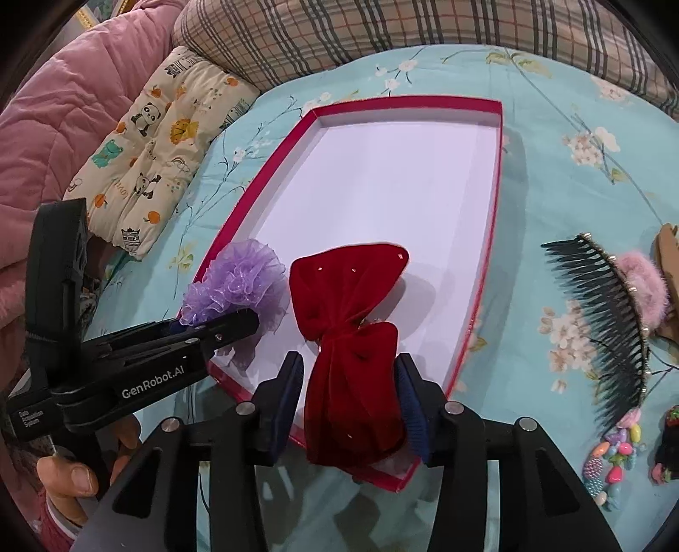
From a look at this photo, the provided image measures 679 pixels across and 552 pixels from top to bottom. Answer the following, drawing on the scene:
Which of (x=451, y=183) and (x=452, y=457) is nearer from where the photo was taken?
(x=452, y=457)

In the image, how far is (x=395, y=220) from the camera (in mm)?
173

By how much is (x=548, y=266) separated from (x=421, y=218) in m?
0.089

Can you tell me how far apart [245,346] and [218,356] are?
1.14 inches

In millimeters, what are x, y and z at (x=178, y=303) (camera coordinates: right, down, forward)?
(-178, 13, 242)

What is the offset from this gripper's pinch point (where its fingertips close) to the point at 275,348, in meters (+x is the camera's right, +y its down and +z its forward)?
(-0.047, 0.001, 0.040)

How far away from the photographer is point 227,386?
0.164 m

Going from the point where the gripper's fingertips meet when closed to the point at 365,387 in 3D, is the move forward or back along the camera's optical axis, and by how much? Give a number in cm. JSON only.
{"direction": "back", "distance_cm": 2.4}

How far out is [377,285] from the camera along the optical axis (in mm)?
133

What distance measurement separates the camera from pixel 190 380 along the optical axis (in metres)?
0.110

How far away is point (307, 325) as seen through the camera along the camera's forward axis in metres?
0.138

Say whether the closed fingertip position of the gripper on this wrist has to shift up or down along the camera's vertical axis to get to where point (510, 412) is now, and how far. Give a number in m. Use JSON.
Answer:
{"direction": "down", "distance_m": 0.023}

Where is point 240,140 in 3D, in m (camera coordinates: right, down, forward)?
(-0.157, -0.230, 0.330)

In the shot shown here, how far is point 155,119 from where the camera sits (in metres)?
0.329

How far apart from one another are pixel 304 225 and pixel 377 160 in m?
0.084

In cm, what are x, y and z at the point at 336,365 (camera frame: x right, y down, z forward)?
(-0.3, 3.2, 11.0)

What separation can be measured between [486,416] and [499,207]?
0.130 m

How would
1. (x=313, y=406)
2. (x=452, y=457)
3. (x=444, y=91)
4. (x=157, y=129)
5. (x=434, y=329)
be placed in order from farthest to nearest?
(x=157, y=129)
(x=444, y=91)
(x=434, y=329)
(x=313, y=406)
(x=452, y=457)

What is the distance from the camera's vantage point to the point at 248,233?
23.4 centimetres

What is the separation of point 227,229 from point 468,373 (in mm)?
220

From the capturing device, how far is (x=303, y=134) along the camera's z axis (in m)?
0.251

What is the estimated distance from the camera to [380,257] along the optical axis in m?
0.142

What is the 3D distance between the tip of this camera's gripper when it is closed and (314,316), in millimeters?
30

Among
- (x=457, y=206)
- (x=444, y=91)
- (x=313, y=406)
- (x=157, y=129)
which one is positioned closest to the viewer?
(x=313, y=406)

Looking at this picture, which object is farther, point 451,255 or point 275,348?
point 275,348

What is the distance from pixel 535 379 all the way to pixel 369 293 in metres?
0.100

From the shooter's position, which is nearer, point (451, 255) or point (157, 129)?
point (451, 255)
